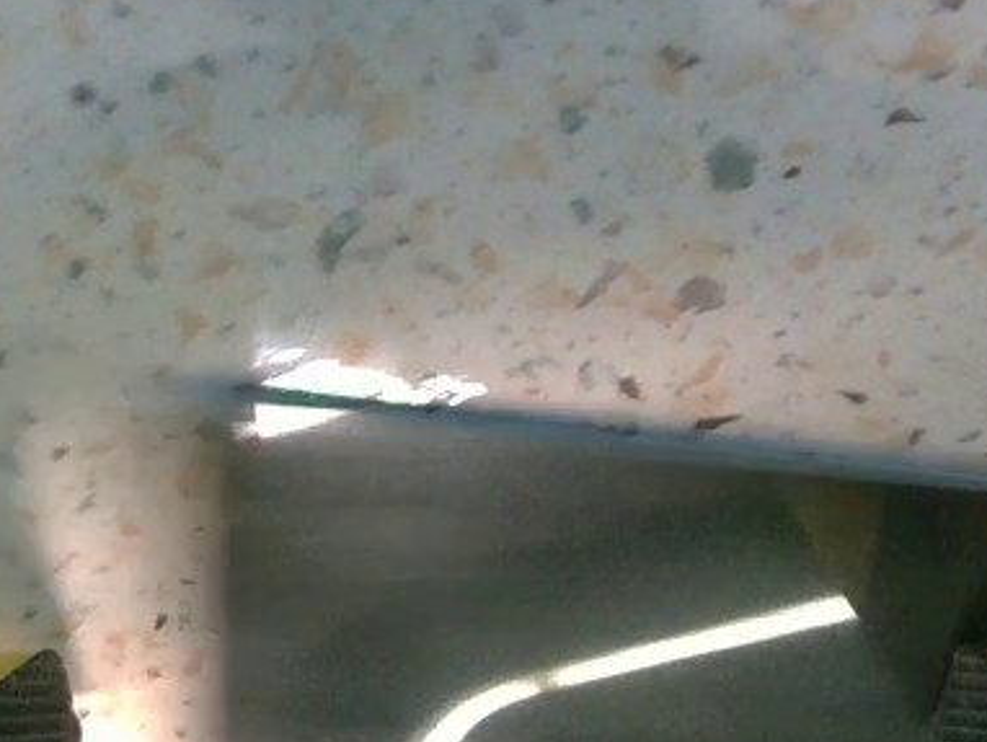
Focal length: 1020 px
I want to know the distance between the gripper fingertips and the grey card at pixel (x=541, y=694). 5 mm
